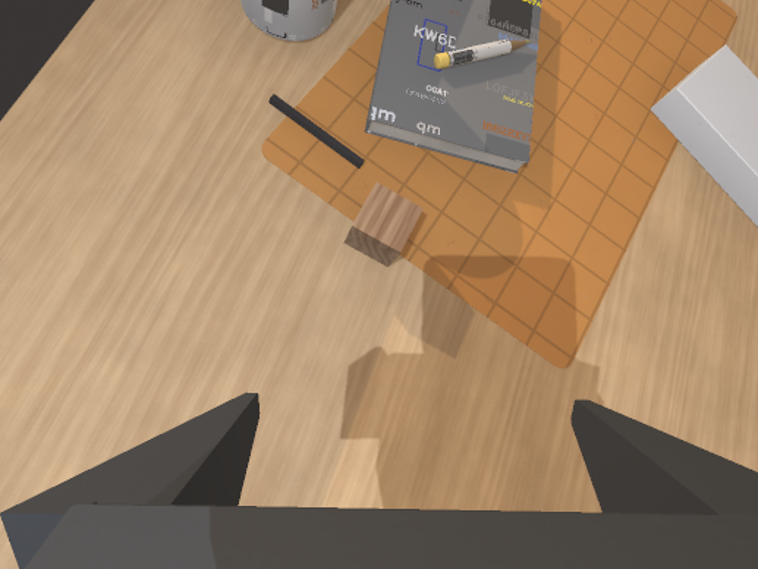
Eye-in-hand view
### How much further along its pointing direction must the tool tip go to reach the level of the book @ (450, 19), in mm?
I'd say 344 mm.

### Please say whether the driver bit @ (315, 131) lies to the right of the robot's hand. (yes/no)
No

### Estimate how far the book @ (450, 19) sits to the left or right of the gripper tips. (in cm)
4.9 cm to the right or so.

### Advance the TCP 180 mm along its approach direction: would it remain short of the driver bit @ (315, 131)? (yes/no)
Yes

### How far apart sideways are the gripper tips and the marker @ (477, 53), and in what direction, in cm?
Estimate: 6.8 cm to the right.

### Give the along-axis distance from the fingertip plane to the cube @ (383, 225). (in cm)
20.7 cm in the pointing direction.

